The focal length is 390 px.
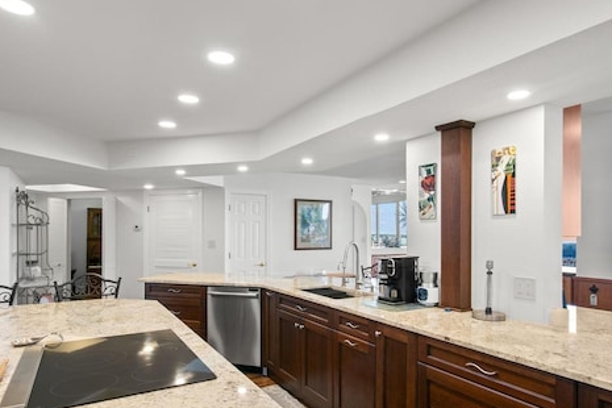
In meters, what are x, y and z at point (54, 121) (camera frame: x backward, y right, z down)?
(-3.84, -2.42, -0.78)

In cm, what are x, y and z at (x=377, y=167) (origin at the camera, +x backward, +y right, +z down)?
(-591, 106, -52)

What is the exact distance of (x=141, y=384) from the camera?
4.16 feet

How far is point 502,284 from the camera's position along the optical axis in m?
2.50

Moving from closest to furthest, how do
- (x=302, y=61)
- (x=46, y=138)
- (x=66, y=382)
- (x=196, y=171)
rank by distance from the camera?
(x=66, y=382)
(x=302, y=61)
(x=46, y=138)
(x=196, y=171)

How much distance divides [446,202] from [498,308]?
780 mm

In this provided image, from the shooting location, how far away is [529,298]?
2346 millimetres

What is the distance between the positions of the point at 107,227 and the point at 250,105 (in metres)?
4.62

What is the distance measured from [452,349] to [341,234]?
521 centimetres

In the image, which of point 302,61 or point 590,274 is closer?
point 302,61

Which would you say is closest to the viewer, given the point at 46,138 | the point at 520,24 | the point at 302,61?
the point at 520,24

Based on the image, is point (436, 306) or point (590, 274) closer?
point (436, 306)

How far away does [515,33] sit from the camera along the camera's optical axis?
5.69 ft

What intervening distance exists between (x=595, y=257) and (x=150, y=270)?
606cm

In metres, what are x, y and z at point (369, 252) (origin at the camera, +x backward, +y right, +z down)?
(-7.73, 1.25, 0.97)

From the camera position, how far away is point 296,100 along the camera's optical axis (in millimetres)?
3256

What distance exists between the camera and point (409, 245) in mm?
3193

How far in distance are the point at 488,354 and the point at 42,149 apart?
13.6 feet

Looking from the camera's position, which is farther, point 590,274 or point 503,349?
point 590,274

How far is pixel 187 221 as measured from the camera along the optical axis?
6.49m

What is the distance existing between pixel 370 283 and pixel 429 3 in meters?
2.68

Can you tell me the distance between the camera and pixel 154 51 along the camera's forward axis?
2407 millimetres

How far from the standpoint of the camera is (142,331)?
77.8 inches
